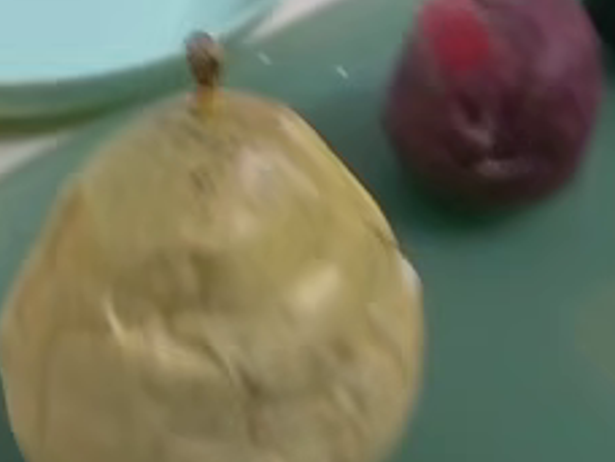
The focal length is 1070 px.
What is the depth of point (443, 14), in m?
0.252
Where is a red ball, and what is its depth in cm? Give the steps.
Location: (494, 85)
Opposite edges: (399, 59), (591, 123)
Size in pixels = sqrt((591 - 399)**2 + (123 - 59)**2) = 202 px
Physical size ~ 4.8 cm
Distance = focal length * physical size / size in pixels = 1070 * 4.8 / 202 = 25.4 cm
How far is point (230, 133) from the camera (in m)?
0.158
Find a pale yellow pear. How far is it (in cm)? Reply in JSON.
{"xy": [209, 328], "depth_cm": 15.6}
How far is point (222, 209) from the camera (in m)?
0.155
